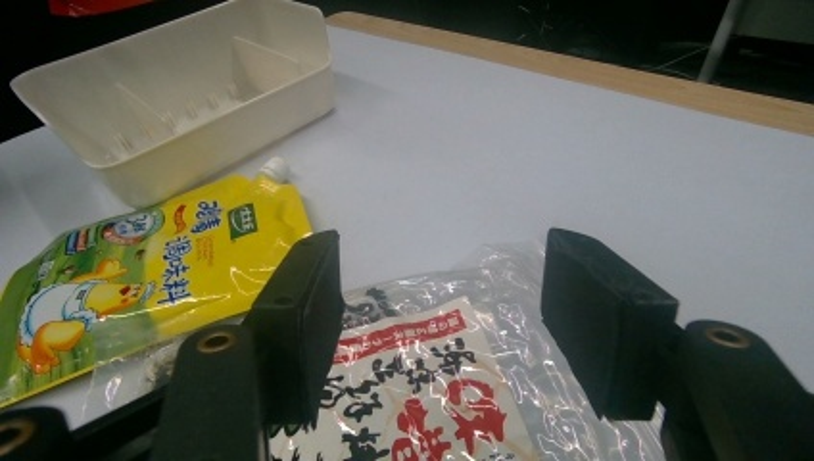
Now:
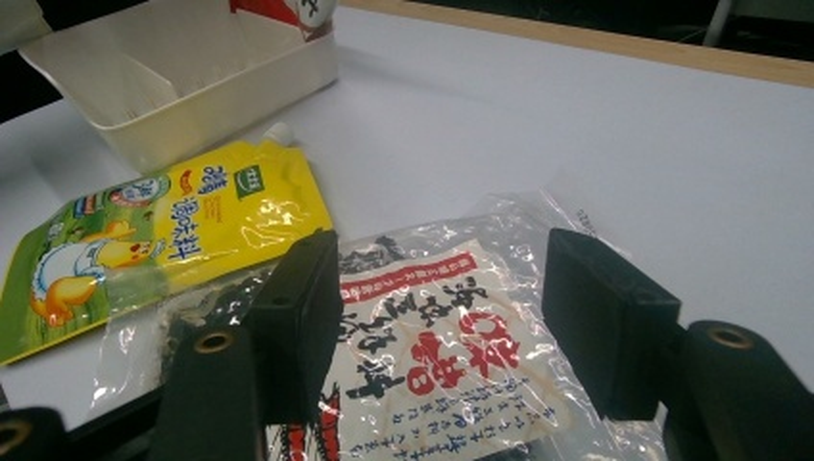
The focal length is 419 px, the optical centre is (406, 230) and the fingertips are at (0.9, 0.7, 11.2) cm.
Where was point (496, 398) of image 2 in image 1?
out of view
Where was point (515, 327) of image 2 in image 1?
[502, 396]
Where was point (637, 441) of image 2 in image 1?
out of view
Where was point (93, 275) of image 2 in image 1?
[81, 319]
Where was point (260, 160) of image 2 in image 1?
[254, 197]
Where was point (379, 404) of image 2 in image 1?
out of view
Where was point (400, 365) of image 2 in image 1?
[385, 436]
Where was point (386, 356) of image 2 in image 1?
[371, 425]
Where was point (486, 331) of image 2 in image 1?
[473, 400]
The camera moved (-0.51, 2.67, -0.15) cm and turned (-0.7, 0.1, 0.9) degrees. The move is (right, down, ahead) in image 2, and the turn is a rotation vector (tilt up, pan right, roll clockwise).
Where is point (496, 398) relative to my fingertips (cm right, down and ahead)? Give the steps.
Match in image 1: out of view, so can't triangulate
Estimated depth ≈ 16.3 cm
Right of the camera = (x − centre x) × depth / focal length = (496 − 406) × 16.3 / 419 = 3.5 cm
Down from the camera = (y − centre y) × depth / focal length = (398 − 230) × 16.3 / 419 = 6.5 cm
Offset = (right, down, depth) − fingertips = (3.5, 6.5, 16.3) − (0.9, 0.7, 11.2) = (2.6, 5.8, 5.1) cm
Between the fingers? no
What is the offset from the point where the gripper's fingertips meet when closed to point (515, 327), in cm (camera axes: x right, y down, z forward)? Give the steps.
Match in image 1: (502, 396)
Lens distortion: small
Without the rotation = (502, 396) rotated by (0.7, -0.1, -0.9) degrees = (503, 389)
Parallax in y = 389 − 327 = 62 px
Pixels from centre = 389 − 230 = 159 px
Depth = (focal length × move down − pixels from centre × move ahead) / parallax = (419 × 2.67 − 159 × (-0.15)) / 62 = (1118.73 − (-23.85)) / 62 = 1142.58 / 62 = 18.4 cm
Right of the camera = (x − centre x) × depth / focal length = (515 − 406) × 18.4 / 419 = 4.8 cm
Down from the camera = (y − centre y) × depth / focal length = (327 − 230) × 18.4 / 419 = 4.3 cm
Offset = (right, down, depth) − fingertips = (4.8, 4.3, 18.4) − (0.9, 0.7, 11.2) = (3.9, 3.6, 7.2) cm
Between the fingers? no
